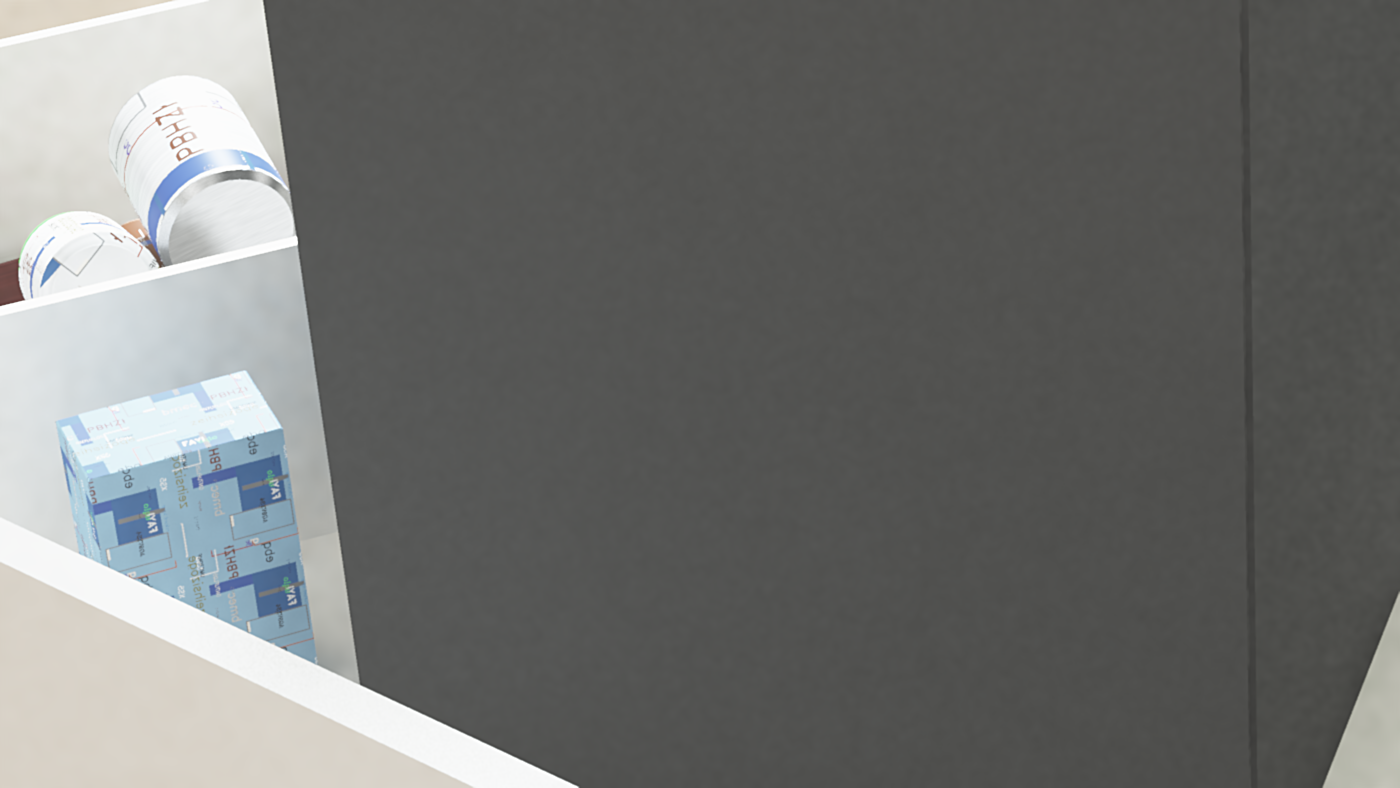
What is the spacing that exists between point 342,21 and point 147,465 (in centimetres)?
29.7

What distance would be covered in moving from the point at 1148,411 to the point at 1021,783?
0.208m

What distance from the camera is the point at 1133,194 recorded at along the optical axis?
1.707 meters

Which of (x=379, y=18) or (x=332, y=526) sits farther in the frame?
(x=332, y=526)

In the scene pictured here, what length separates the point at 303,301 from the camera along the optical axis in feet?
7.087

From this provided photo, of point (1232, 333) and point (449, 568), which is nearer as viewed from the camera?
point (1232, 333)

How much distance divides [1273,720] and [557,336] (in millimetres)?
348

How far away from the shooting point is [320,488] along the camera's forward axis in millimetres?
2215

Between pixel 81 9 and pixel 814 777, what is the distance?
1.343m

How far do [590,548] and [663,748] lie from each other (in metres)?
0.107

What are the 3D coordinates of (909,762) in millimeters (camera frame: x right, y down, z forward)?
(92, 161, 1896)

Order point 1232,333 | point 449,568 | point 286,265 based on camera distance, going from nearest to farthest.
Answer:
point 1232,333 → point 449,568 → point 286,265

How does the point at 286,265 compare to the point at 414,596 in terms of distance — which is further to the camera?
the point at 286,265

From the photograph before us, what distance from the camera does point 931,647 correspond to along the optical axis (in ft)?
6.099

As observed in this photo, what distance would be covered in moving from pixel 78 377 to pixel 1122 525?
595mm

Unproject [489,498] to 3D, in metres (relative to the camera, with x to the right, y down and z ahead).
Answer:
(-0.092, 0.046, 1.901)

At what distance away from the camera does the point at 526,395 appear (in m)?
1.865

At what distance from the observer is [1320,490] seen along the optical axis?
6.218 feet

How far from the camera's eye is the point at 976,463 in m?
1.801

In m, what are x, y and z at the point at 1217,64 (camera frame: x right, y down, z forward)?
(0.199, -0.127, 1.664)

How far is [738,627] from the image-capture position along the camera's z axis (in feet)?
6.202

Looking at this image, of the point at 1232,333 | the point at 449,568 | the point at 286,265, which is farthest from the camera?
the point at 286,265

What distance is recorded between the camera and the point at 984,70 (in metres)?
1.702
